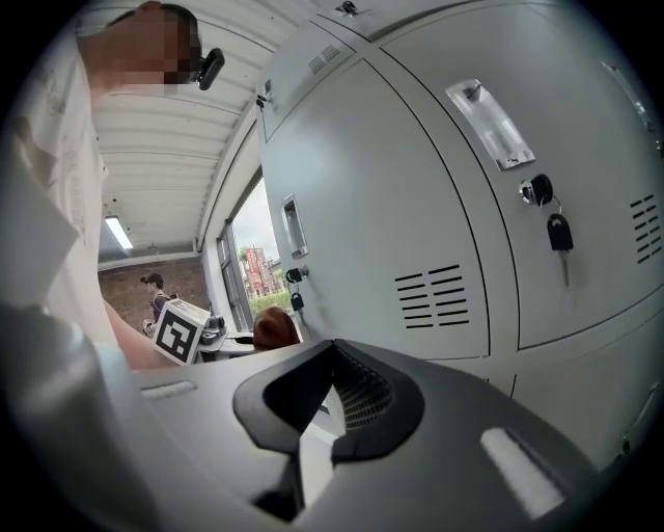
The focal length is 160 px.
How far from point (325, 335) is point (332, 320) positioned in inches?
1.44

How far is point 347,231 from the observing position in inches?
7.51

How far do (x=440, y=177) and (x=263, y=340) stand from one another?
285mm

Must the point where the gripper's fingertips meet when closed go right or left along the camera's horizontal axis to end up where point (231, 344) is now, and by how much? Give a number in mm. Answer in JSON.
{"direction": "left", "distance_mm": 138}

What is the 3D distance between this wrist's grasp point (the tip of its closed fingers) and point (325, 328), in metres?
0.144

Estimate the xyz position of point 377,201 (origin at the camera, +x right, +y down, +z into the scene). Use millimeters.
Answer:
(47, -67, 160)

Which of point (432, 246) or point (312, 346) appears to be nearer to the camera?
point (312, 346)

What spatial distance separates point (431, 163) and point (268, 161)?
1.054ft

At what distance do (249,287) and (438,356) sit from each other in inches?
111.19

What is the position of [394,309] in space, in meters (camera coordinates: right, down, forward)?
(0.068, 0.051, 0.163)

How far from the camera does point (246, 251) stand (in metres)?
2.397

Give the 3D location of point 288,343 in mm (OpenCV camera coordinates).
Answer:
(-67, 121, 217)

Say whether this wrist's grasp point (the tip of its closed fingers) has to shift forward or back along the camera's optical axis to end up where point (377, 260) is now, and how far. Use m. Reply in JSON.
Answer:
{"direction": "forward", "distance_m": 0.064}

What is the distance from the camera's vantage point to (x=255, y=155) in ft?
5.306

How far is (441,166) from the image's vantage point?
11.4cm

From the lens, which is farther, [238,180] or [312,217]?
[238,180]

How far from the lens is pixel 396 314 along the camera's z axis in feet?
0.533

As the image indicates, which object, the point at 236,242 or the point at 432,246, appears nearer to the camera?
the point at 432,246

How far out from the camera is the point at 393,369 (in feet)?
0.218

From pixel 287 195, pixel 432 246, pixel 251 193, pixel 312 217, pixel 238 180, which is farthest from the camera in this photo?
pixel 251 193

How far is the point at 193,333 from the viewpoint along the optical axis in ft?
0.482

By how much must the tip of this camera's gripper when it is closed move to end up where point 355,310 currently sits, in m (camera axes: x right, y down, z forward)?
(0.035, 0.008, 0.091)

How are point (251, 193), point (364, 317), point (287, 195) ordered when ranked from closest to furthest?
point (364, 317) → point (287, 195) → point (251, 193)

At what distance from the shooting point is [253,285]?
2.365 m

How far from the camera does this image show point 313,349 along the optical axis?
0.286ft

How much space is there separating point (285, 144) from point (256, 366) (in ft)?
1.103

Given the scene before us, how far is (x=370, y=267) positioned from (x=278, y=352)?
13.0cm
